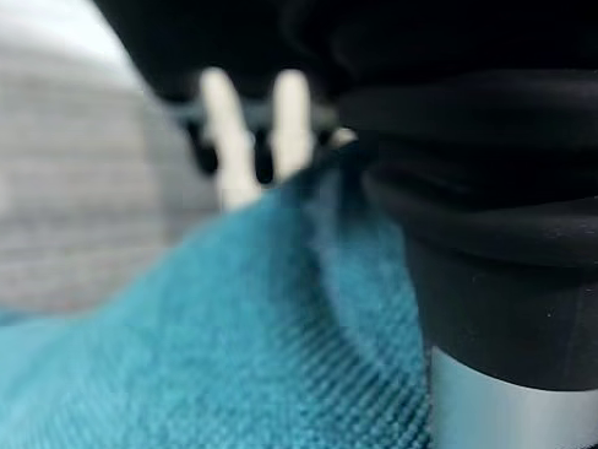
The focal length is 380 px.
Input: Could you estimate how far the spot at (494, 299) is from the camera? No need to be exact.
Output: Roughly 6 cm.
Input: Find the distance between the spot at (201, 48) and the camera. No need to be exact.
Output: Roughly 11 cm from the viewpoint.
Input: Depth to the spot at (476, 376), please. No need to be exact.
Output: Approximately 6 cm.
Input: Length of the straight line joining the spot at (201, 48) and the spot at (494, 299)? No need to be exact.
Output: Just about 9 cm.
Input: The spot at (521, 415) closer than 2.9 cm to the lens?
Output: No
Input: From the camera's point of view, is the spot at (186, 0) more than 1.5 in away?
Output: Yes
